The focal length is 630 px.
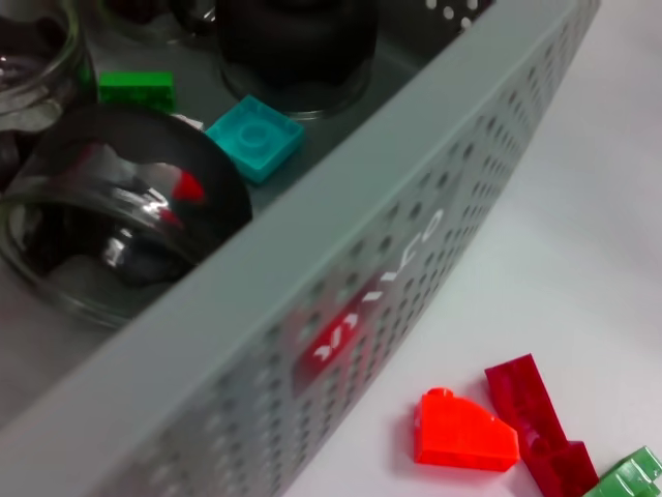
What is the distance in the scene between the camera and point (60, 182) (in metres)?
0.173

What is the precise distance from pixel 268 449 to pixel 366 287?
4.4 centimetres

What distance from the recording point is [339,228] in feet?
0.236

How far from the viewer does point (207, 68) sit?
31.0cm

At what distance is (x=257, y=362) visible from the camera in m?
0.095

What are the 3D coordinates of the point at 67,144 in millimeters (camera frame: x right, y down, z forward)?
(-73, -31, 181)

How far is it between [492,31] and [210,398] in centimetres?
6.7

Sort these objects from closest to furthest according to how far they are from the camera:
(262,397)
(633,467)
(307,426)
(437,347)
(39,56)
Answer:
(262,397) < (307,426) < (633,467) < (437,347) < (39,56)

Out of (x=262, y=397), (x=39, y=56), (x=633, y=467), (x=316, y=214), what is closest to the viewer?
(x=316, y=214)

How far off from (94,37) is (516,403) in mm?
260

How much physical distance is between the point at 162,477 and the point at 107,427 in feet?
0.125

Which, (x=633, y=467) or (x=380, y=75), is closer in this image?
(x=633, y=467)

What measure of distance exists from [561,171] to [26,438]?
0.896ft

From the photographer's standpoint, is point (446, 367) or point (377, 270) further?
point (446, 367)

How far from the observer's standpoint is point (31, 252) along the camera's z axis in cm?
21.0

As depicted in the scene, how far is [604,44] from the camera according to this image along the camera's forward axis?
34.1 cm

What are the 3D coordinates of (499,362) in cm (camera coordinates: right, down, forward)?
(6.5, 4.1, 23.4)

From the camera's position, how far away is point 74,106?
0.254 m

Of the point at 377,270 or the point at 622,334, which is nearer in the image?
the point at 377,270

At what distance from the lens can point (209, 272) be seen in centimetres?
6.7

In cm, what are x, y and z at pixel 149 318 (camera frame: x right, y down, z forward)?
(-1.8, 0.7, 6.4)

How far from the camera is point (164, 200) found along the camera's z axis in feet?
0.583

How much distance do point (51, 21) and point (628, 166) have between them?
0.862ft
